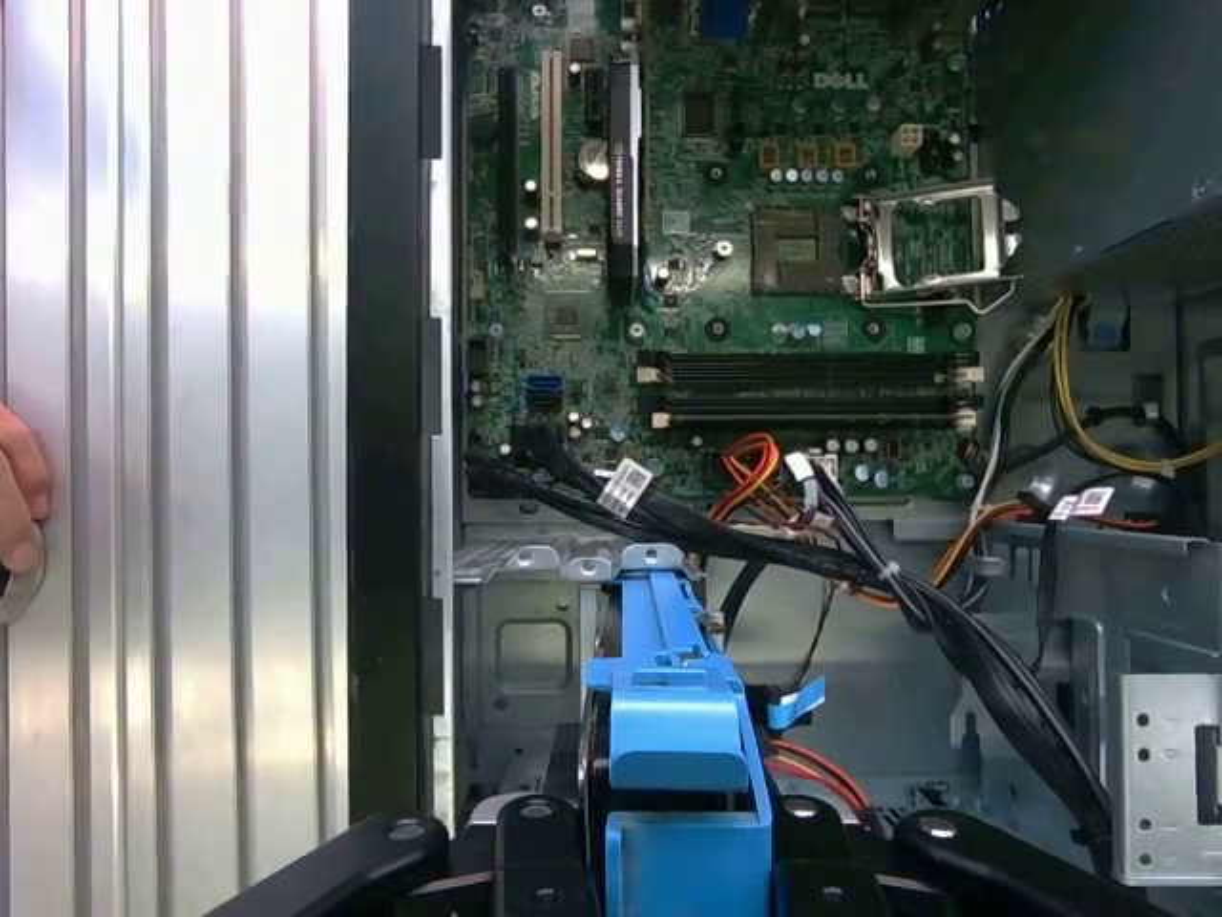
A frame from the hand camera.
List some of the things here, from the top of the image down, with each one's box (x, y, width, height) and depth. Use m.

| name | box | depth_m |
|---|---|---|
| green motherboard | [462, 0, 516, 506] | 0.363 |
| metal CPU socket bracket | [844, 180, 178, 135] | 0.361 |
| yellow cable | [1052, 300, 170, 174] | 0.346 |
| black cable bundle | [468, 430, 643, 445] | 0.260 |
| red cable | [710, 434, 69, 86] | 0.315 |
| yellow cable | [712, 434, 69, 88] | 0.297 |

